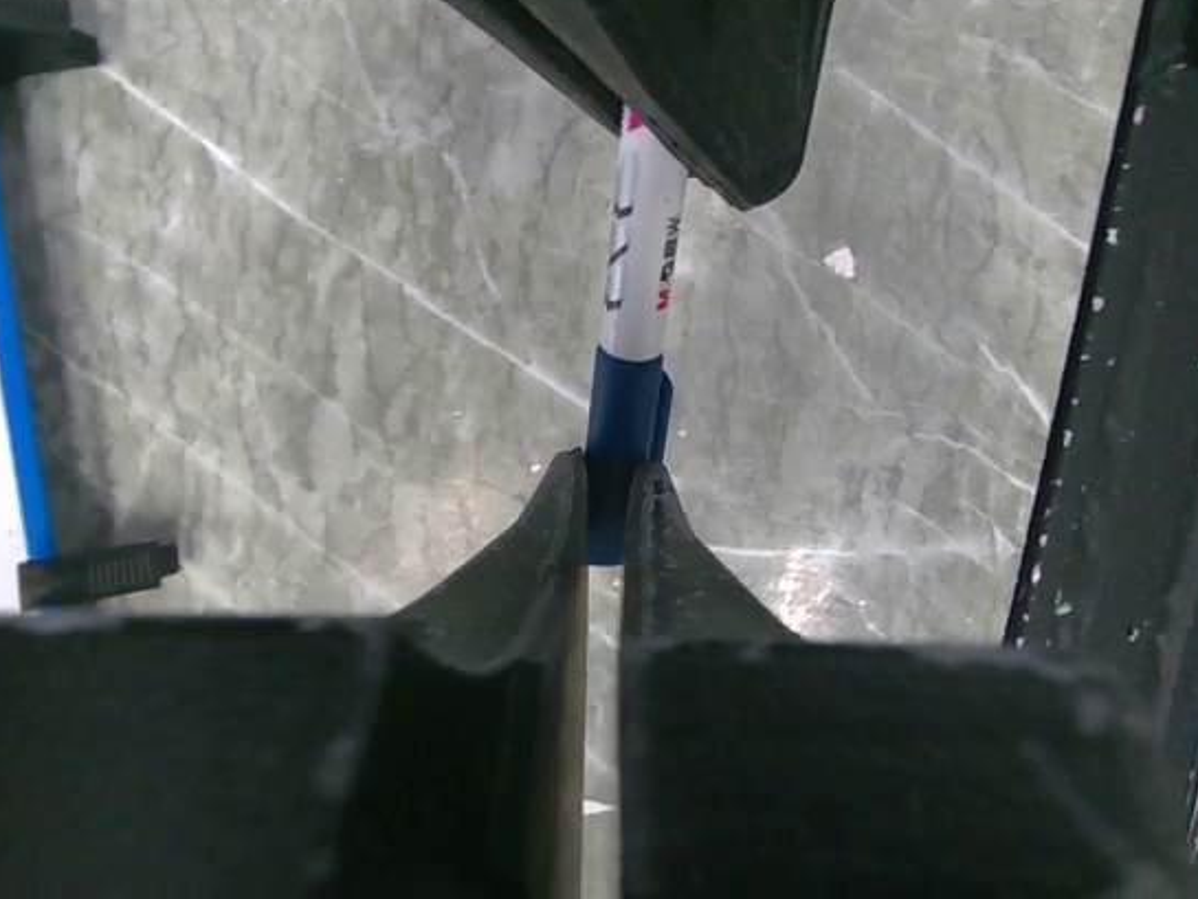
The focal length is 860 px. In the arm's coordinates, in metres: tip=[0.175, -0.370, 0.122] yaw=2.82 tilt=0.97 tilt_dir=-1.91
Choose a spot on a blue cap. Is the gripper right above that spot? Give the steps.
Blue cap: pixel (627, 394)
Where the gripper would land: (631, 467)
Error right in the image ≈ 0.001 m
Error up in the image ≈ 0.013 m
Image right, in the arm's axes = (cos(yaw), sin(yaw)) = (cos(2.82), sin(2.82)) = (-0.949, 0.316)
Image up, in the arm's axes = (-sin(yaw), cos(yaw)) = (-0.316, -0.949)
Move = error right * image right + error up * image up = 0.001 * (-0.949, 0.316) + 0.013 * (-0.316, -0.949) = (-0.005, -0.012) m
Target = tip + move = (0.175, -0.370) + (-0.005, -0.012) = (0.170, -0.382) m
Length of the move = sqrt((-0.005)^2 + (-0.012)^2) = 0.013 m
Lined up (within 0.02 m)? 0.013 < 0.02, so yes
